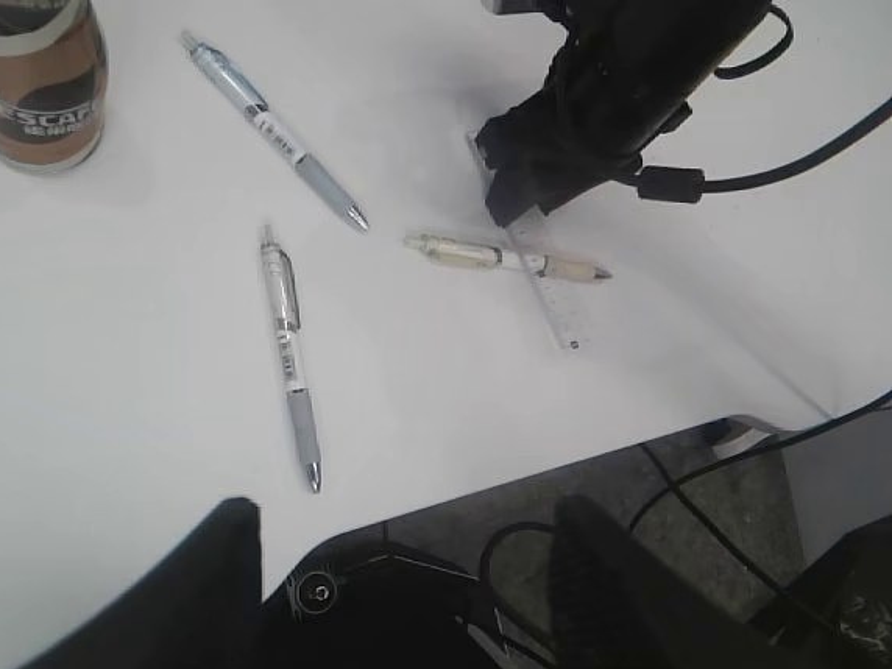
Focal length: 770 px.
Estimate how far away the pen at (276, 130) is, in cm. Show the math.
Real size ≈ 15.0 cm
Edges: (183, 31), (367, 227)
Size in pixels = √((367 − 183)² + (227 − 31)²) = 269 px
Depth = focal length × real size / size in pixels = 770 × 15.0 / 269 = 42.9 cm
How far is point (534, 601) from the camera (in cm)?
138.4
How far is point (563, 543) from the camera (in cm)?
11.0
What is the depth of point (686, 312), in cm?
54.1
